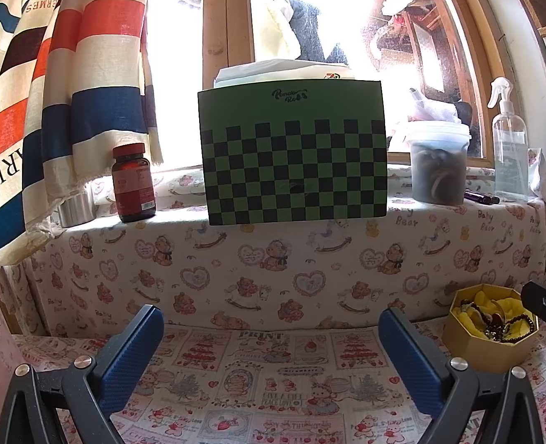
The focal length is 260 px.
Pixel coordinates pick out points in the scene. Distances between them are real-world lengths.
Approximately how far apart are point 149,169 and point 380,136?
0.282 m

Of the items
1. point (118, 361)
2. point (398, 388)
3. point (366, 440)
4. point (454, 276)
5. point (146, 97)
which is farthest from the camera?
point (146, 97)

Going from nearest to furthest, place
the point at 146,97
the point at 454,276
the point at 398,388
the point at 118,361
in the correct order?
the point at 118,361 → the point at 398,388 → the point at 454,276 → the point at 146,97

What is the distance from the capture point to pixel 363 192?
22.8 cm

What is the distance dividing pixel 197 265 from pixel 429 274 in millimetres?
280

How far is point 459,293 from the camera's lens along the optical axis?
0.248 m

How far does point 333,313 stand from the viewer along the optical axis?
0.947ft

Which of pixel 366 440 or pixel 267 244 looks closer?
pixel 366 440

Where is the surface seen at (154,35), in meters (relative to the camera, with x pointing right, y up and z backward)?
(-0.265, 0.430, -0.421)

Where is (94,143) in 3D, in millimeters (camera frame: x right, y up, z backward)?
(-220, 100, -249)

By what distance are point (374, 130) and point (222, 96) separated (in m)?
0.143

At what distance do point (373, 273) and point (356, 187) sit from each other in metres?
0.108

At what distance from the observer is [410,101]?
1.382ft

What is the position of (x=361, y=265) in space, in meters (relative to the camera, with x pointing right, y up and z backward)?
(0.100, -0.048, -0.270)

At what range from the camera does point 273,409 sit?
0.566 ft

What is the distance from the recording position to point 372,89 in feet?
0.662

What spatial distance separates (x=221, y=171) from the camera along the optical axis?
23.1cm

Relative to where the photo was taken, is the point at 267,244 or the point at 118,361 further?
the point at 267,244

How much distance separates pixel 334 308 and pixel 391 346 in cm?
21.0

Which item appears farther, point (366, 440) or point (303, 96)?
point (303, 96)

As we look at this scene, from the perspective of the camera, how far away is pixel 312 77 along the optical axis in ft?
0.768

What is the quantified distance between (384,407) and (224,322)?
0.705 feet

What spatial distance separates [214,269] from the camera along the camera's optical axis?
0.283 m
